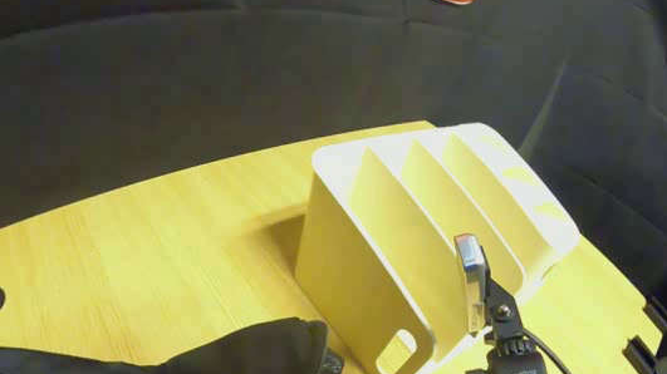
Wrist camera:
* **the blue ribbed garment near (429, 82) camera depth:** Can't see any blue ribbed garment.
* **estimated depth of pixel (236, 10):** 48 cm.
